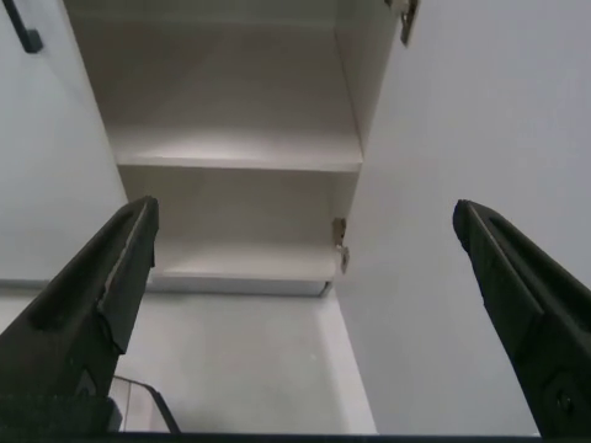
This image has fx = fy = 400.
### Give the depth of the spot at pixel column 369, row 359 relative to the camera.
Around 24.9 in.

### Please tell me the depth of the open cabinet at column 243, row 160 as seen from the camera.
Around 23.0 in.

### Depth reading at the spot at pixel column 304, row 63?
Around 30.6 in.

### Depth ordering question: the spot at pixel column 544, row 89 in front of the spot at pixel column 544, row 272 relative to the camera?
No.

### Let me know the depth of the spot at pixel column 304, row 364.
Around 31.2 in.

